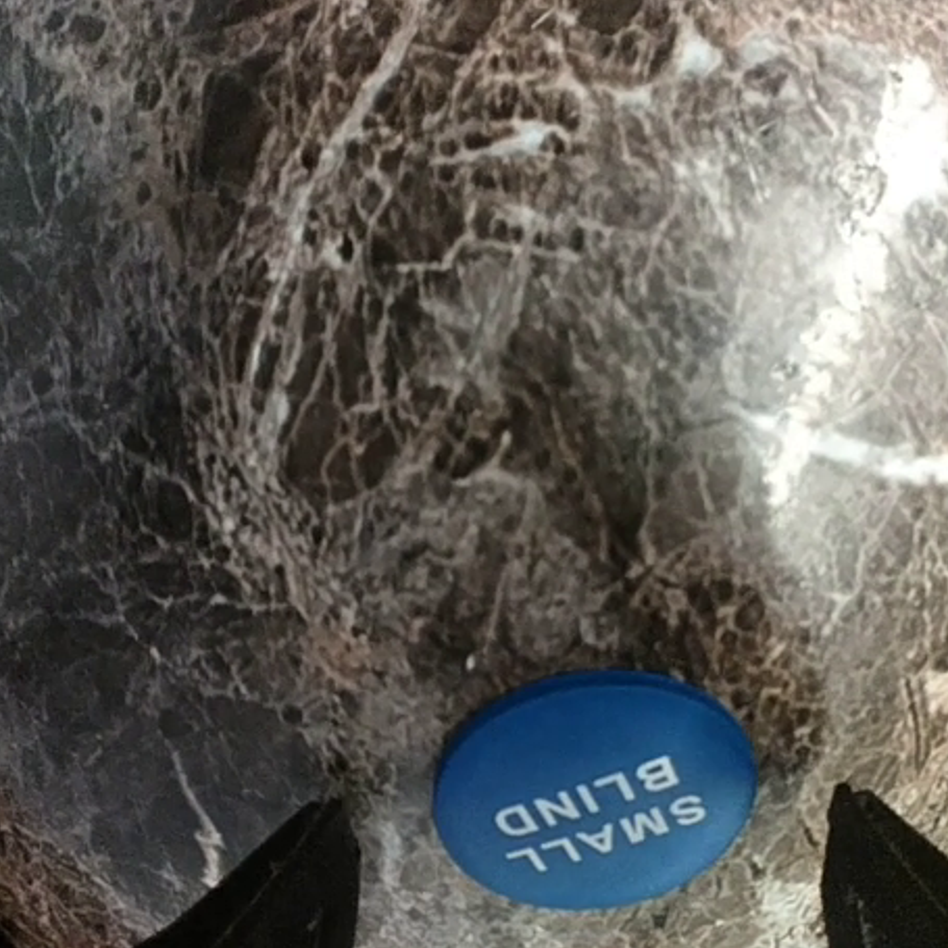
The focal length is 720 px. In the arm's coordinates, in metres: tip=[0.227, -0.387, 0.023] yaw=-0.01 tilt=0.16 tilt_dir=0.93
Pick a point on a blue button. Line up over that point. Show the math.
Blue button: at (594, 790)
Spot straight below the gripper: (587, 817)
Gap right in the picture ≈ 0.002 m
Gap up in the picture ≈ 0.006 m
Picture right, in the arm's axes = (cos(yaw), sin(yaw)) = (cos(-0.01), sin(-0.01)) = (1.000, -0.010)
Picture up, in the arm's axes = (-sin(yaw), cos(yaw)) = (0.010, 1.000)
Move = gap right * picture right + gap up * picture up = 0.002 * (1.000, -0.010) + 0.006 * (0.010, 1.000) = (0.002, 0.006) m
New position = tip + move = (0.227, -0.387) + (0.002, 0.006) = (0.229, -0.381) m
Length of the move = sqrt(0.002^2 + 0.006^2) = 0.006 m
Lined up before the move (within 0.02 m)? 0.006 < 0.02, so yes
